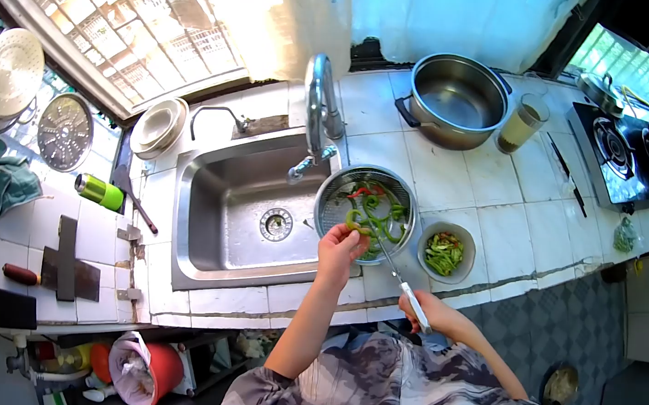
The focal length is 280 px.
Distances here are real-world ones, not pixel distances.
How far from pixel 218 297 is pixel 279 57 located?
621 mm

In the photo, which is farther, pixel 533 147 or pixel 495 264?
pixel 533 147

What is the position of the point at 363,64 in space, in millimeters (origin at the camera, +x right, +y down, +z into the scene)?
(110, -423, 778)

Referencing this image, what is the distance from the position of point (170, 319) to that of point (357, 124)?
28.77 inches

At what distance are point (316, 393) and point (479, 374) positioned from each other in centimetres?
23.3

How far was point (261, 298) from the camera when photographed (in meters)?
0.631

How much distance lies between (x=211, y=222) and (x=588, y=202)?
1.208 metres

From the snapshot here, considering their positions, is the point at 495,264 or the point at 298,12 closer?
the point at 298,12

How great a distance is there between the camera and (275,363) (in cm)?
37.9

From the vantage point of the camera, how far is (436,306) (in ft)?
1.374

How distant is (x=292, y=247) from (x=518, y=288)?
67.5cm

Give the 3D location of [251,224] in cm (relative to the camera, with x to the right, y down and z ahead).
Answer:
(-24.2, 7.1, 91.9)

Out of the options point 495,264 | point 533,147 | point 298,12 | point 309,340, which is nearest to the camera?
point 309,340

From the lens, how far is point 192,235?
2.402ft

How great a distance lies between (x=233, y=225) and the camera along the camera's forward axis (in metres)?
0.930

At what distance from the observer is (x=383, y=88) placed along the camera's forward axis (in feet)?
2.522

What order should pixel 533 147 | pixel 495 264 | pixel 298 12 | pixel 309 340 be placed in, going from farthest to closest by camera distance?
pixel 533 147 → pixel 495 264 → pixel 298 12 → pixel 309 340

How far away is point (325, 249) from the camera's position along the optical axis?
0.470m

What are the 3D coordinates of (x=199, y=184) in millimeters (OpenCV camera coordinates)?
(-374, -61, 790)

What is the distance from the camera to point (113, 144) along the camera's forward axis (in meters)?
1.202

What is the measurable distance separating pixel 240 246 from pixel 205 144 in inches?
13.88

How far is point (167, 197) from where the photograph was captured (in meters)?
0.744
